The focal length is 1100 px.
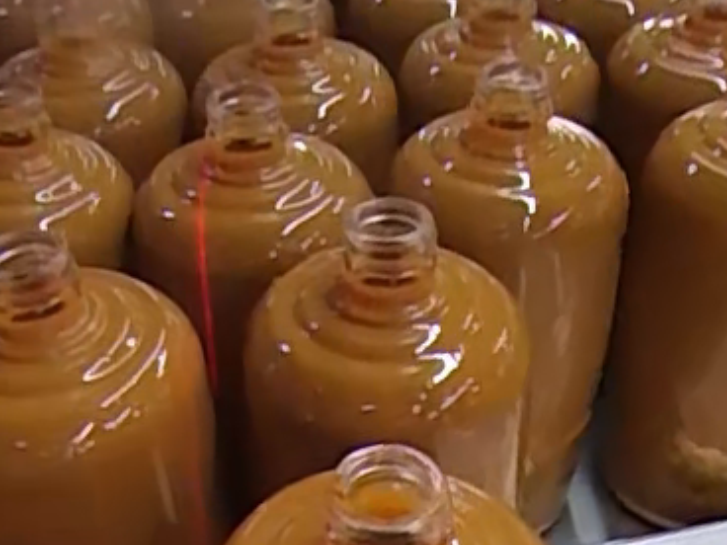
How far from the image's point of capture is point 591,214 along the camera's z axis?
384mm

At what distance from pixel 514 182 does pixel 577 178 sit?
22 mm

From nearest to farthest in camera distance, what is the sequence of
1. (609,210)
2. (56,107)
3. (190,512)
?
(190,512)
(609,210)
(56,107)

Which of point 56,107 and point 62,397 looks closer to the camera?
point 62,397

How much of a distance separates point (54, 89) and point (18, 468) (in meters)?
0.195

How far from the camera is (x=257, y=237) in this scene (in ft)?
1.181

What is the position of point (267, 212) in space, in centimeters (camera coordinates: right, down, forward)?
(-3.1, -1.9, 35.7)

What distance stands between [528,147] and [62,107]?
0.603ft

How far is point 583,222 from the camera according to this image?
384mm

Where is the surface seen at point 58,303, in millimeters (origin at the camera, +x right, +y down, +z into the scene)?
(-81, 8, 291)

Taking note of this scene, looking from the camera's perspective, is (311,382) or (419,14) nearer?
(311,382)

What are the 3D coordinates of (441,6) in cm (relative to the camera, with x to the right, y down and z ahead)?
(3.7, -12.7, 53.6)

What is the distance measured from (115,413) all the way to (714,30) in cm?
30.0

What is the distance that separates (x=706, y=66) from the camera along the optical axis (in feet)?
1.488

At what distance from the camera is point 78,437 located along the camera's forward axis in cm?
28.6

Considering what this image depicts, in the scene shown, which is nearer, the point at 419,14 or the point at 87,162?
the point at 87,162

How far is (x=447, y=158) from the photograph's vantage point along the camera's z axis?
39.1 cm

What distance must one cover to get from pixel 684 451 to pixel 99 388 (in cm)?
24.0

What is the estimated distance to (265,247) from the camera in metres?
0.361

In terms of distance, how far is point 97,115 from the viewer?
432mm

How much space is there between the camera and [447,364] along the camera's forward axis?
291mm

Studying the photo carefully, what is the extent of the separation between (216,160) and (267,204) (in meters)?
0.022

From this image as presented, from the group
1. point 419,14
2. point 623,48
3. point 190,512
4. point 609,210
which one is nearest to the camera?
point 190,512
